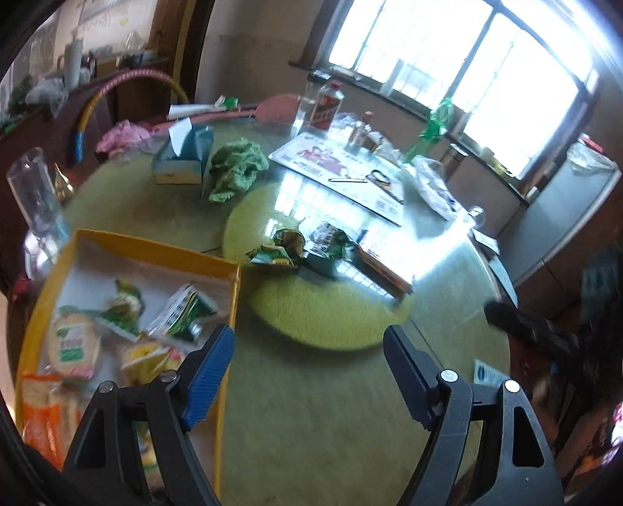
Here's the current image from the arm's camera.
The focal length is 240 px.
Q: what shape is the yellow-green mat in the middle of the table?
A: It's round.
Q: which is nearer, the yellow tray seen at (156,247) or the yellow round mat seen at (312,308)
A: The yellow tray is nearer.
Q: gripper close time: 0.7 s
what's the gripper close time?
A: The gripper close time is 0.7 s.
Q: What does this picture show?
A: A wide-angle view from a gripper over a cluttered glass table with packaged snacks, a tissue box, a cloth and scissors on it.
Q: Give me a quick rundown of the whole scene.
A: A black two-jaw gripper is over a glass-topped table in a room with a bright window. A yellow-edged box of packaged snacks is on the left, with more wrapped packets near the middle. A tissue box, a green cloth, scissors and bottles sit toward the far side.
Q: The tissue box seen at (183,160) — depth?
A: 12.2 inches, roughly.
